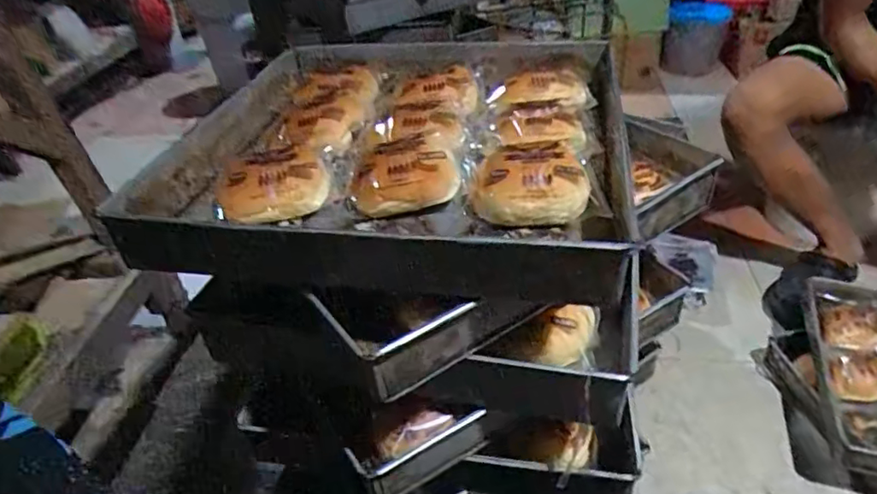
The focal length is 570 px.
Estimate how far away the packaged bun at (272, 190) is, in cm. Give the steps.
Endpoints: (215, 199), (331, 176)
Actual size ≈ 11.0 cm
Size in the image = √((331 − 215)² + (199 − 176)²) = 118 px
Depth = focal length × actual size / size in the image = 570 × 11.0 / 118 = 53.1 cm
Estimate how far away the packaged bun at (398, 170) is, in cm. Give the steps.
Endpoints: (349, 191), (458, 164)
Actual size ≈ 10.4 cm
Size in the image = √((458 − 349)² + (191 − 164)²) = 112 px
Depth = focal length × actual size / size in the image = 570 × 10.4 / 112 = 52.9 cm
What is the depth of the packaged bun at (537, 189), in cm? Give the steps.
Endpoints: (469, 184), (591, 184)
Actual size ≈ 10.6 cm
Size in the image = 591 − 469 = 122 px
Depth = focal length × actual size / size in the image = 570 × 10.6 / 122 = 49.5 cm
